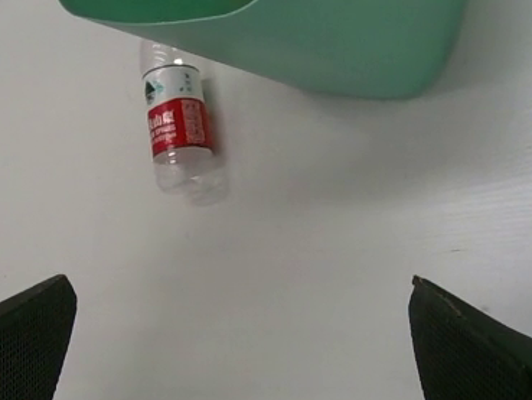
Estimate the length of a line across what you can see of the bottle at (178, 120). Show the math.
Real size ≈ 6.3 cm
Endpoints: (149, 127), (208, 115)
Size in the image = √((208 − 149)² + (127 − 115)²) = 60 px
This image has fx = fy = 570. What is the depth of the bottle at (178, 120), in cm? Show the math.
Distance from the camera = focal length × real size ÷ size in the image = 570 × 6.3 ÷ 60 = 59.9 cm
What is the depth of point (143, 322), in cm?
68.0
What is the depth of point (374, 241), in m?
0.513
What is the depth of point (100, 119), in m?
0.734
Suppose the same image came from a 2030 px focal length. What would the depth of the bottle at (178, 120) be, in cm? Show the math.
Distance from the camera = focal length × real size ÷ size in the image = 2030 × 6.3 ÷ 60 = 213.2 cm
